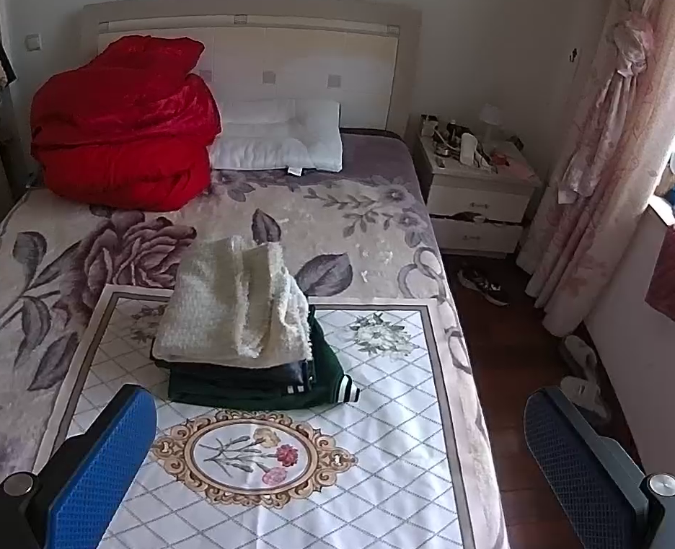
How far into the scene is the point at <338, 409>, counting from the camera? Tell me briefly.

It's about 1.062 m away.

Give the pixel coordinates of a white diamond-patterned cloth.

<285, 501>

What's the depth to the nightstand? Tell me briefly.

Close to 2.146 m.

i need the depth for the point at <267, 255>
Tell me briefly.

Maybe 1.021 m.

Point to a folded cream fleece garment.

<235, 302>

